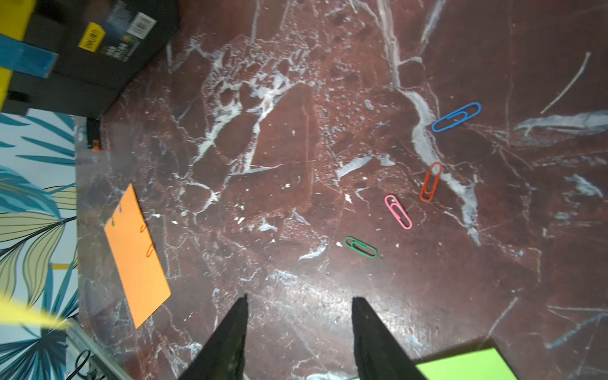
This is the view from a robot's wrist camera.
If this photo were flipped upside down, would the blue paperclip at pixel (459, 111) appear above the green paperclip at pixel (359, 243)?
no
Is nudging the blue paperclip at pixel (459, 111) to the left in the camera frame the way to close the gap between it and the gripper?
yes
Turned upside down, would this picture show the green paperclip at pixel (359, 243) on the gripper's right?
no
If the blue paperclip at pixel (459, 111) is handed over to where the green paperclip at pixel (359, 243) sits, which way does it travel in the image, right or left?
left
